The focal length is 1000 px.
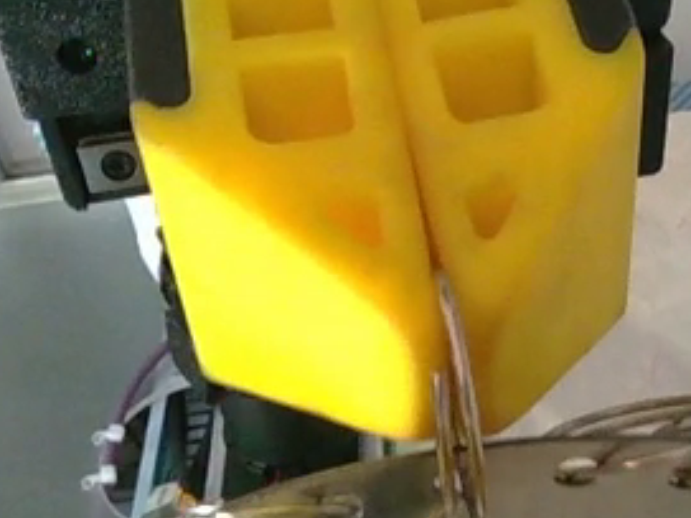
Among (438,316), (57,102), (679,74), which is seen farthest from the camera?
(679,74)

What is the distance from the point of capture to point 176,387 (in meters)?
0.568

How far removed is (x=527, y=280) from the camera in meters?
0.085

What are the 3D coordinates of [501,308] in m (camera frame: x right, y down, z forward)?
(0.013, 0.004, 0.084)

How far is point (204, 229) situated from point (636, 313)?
489 millimetres

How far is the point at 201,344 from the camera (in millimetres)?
104

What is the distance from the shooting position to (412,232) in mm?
85

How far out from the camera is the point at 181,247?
97 millimetres

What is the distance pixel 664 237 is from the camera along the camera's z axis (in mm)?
594

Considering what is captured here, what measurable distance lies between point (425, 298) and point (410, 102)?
2.0 centimetres

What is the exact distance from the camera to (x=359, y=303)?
8.4 cm

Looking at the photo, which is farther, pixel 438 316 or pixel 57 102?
pixel 57 102

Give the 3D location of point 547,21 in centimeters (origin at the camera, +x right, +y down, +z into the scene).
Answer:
(2.0, -2.3, 9.8)

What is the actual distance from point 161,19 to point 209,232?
0.024 meters

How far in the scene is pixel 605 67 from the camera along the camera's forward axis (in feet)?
0.310

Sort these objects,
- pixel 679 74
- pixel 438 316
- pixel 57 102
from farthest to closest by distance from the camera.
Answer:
pixel 679 74 → pixel 57 102 → pixel 438 316

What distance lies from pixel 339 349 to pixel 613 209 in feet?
0.096

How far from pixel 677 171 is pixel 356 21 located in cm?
58.4

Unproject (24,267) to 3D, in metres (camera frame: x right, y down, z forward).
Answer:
(-0.216, 0.006, 0.679)

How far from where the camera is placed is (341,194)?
87 mm

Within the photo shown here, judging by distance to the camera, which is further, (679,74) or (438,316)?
(679,74)

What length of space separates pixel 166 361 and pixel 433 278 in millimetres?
504
